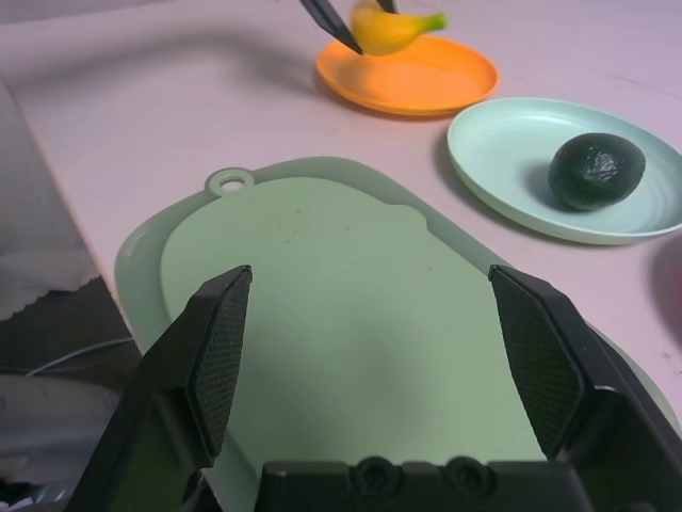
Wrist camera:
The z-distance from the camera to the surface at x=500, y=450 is 19 cm.
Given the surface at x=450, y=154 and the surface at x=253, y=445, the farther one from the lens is the surface at x=450, y=154.
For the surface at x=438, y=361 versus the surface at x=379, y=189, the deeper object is the surface at x=379, y=189.
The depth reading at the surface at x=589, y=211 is 31 cm.
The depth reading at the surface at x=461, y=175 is 33 cm.
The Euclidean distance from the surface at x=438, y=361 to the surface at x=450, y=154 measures 18 cm.
